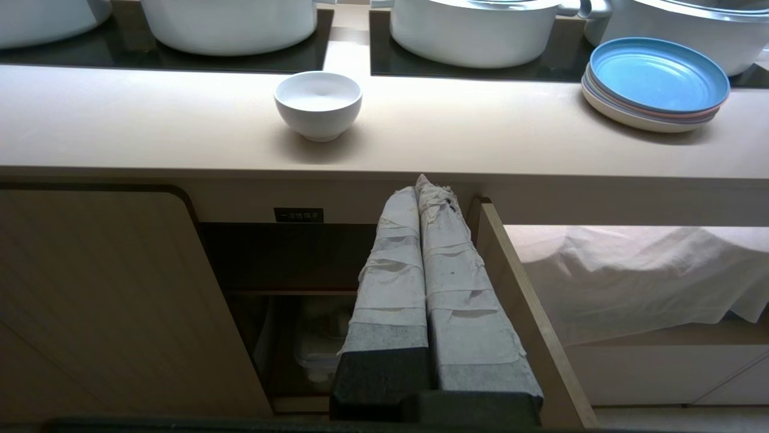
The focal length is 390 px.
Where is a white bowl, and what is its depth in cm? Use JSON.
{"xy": [319, 97], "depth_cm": 55.9}
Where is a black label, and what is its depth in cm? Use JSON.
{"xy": [286, 214], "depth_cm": 55.6}
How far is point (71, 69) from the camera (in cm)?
64.8
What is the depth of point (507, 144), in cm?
55.6
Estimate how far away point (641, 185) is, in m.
0.52
